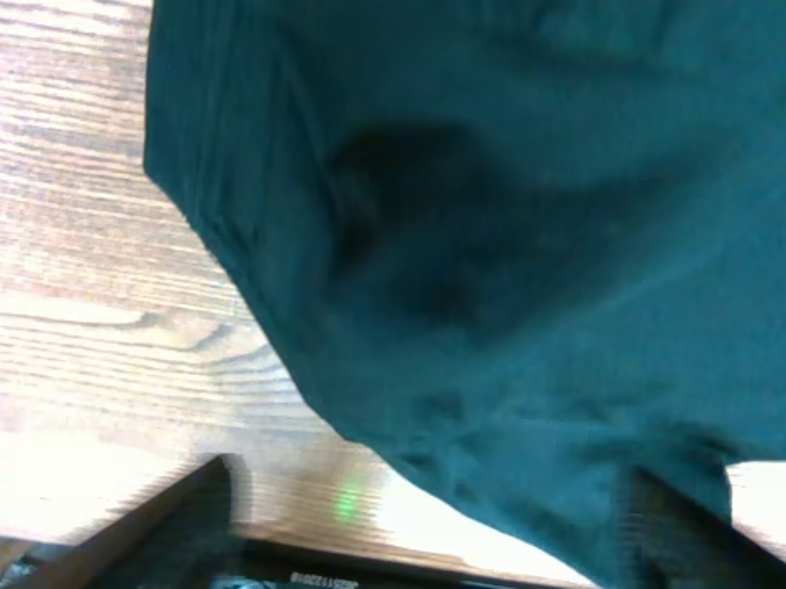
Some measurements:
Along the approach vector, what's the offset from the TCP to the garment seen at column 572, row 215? 121 millimeters
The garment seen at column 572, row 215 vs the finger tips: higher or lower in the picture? higher
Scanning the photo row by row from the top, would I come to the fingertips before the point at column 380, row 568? yes
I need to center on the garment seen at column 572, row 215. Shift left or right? right
